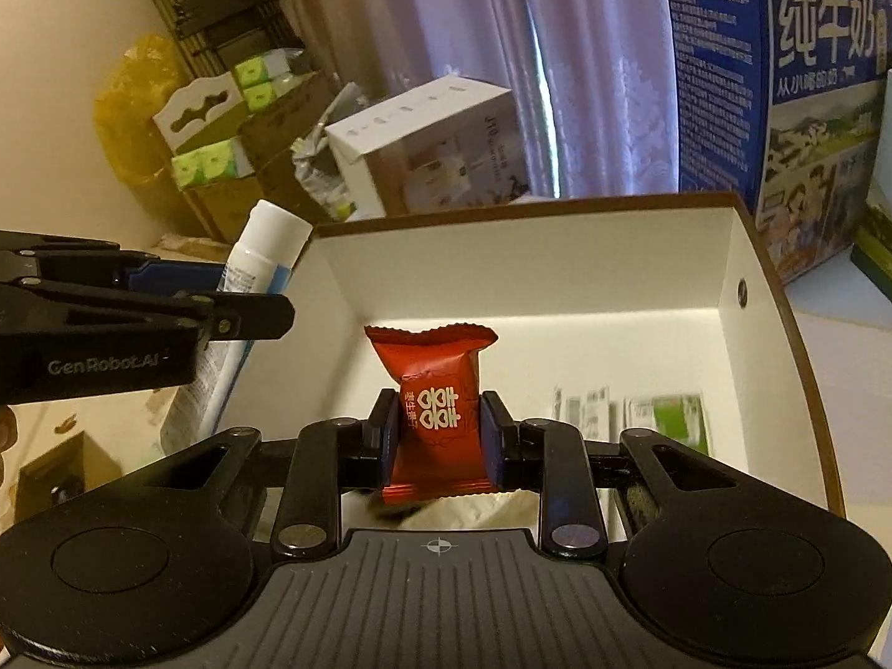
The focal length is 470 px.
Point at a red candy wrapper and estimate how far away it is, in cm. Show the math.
Position in the image: (433, 366)
Edges: (431, 331), (448, 496)
Apparent span = sqrt((448 - 431)^2 + (496 - 331)^2) = 166 px
True span ≈ 5.1 cm
Depth = focal length * true span / apparent span = 470 * 5.1 / 166 = 14.4 cm
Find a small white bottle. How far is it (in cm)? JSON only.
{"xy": [271, 243], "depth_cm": 18.7}
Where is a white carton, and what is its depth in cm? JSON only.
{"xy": [444, 144], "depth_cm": 46.1}
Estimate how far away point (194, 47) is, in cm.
130.8
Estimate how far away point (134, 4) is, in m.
1.134
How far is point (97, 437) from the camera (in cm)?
80.0
